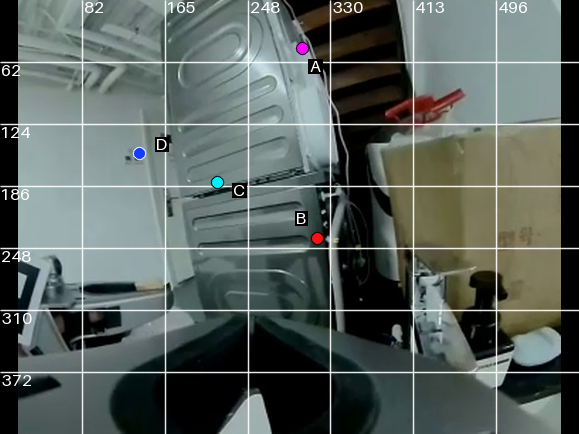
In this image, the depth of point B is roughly 22.7 inches.
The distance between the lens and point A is 24.6 inches.
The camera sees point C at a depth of 25.6 inches.
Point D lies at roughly 73.9 inches from the camera.
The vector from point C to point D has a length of 75.2 inches.
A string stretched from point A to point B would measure 24.8 inches.
